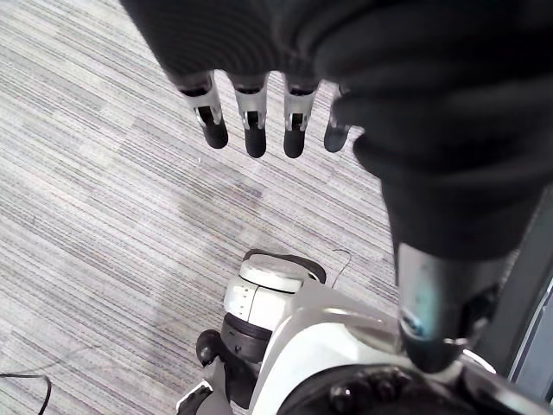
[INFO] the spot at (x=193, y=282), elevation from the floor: 0 millimetres
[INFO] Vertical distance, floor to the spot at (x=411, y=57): 549 millimetres
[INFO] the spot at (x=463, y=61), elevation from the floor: 551 millimetres
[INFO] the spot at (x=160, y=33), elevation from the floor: 524 millimetres
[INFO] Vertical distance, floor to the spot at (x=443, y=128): 545 millimetres
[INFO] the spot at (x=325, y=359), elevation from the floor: 464 millimetres
